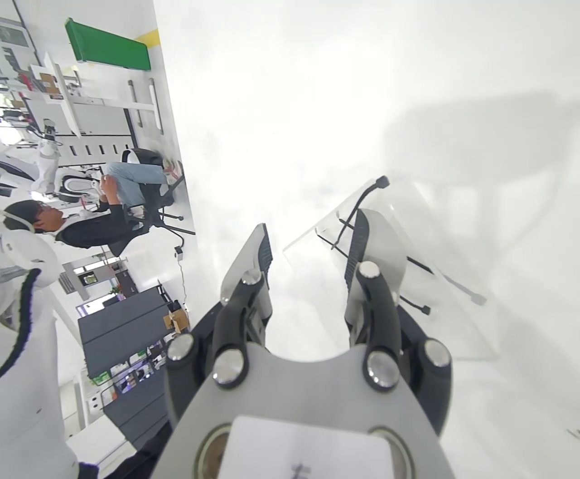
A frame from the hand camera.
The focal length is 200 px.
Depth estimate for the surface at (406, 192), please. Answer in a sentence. From the viewpoint of this photo, the surface at (406, 192) is 126mm away.
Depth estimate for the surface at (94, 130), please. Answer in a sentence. From the viewpoint of this photo, the surface at (94, 130) is 2540mm away.
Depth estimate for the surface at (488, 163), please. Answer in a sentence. From the viewpoint of this photo, the surface at (488, 163) is 99mm away.
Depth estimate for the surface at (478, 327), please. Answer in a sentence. From the viewpoint of this photo, the surface at (478, 327) is 121mm away.
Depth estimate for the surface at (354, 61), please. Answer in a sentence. From the viewpoint of this photo, the surface at (354, 61) is 126mm away.
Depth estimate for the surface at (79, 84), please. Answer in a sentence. From the viewpoint of this photo, the surface at (79, 84) is 3053mm away.
